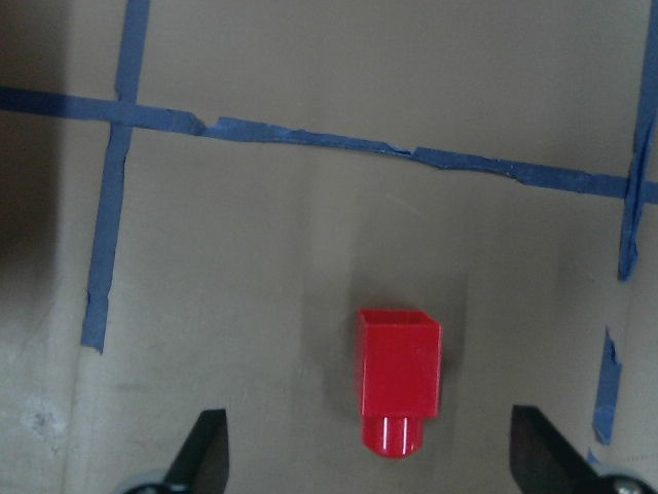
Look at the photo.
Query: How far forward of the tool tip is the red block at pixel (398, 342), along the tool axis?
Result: The gripper's remaining advance to be level with the red block at pixel (398, 342) is 3cm.
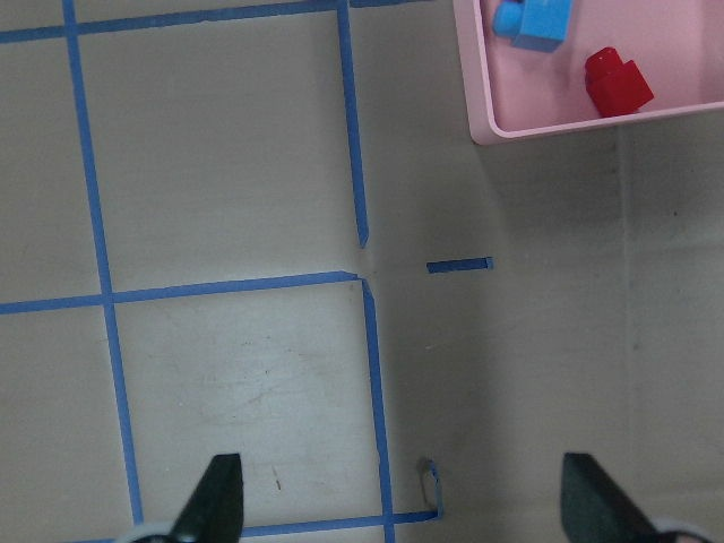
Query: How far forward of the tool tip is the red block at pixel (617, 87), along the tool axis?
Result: The gripper's remaining advance to be level with the red block at pixel (617, 87) is 30cm.
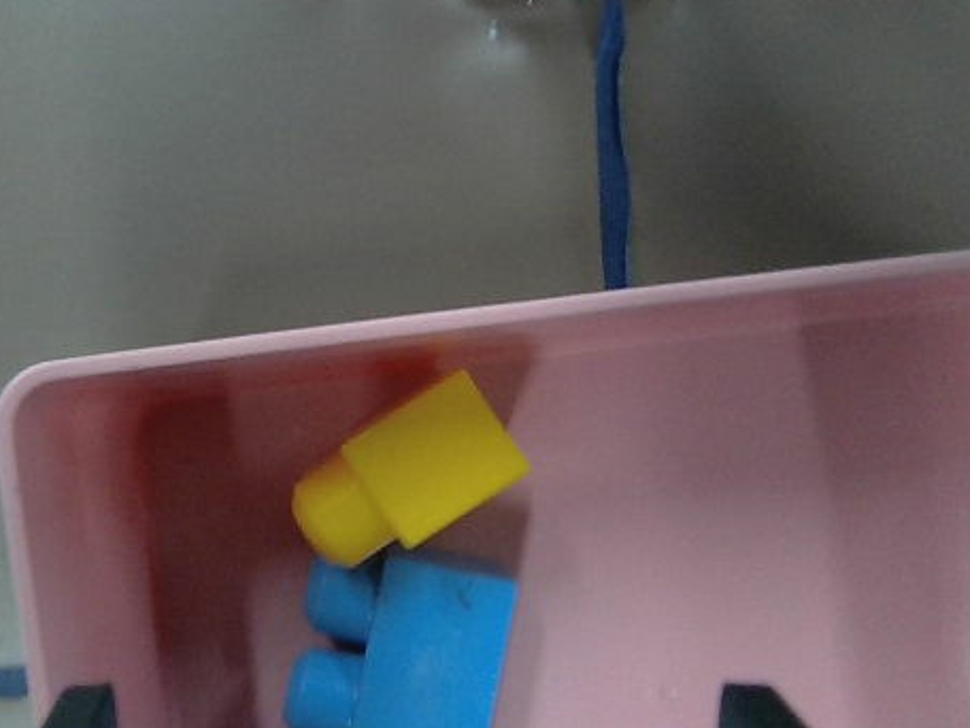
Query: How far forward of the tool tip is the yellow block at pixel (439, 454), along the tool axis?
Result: The gripper's remaining advance to be level with the yellow block at pixel (439, 454) is 9cm.
